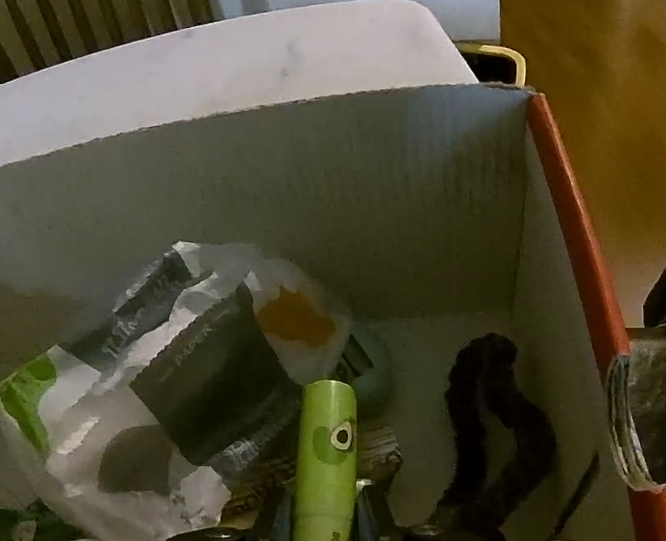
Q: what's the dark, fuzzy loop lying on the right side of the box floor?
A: it looks like a dark fabric scrunchie or hair tie.
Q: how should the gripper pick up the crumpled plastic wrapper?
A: pinch a loose fold of it gently and lift slowly, since the thin plastic could slip or tear.
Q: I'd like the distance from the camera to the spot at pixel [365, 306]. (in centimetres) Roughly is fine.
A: around 24 cm
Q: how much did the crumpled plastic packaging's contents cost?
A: can't tell from the photo
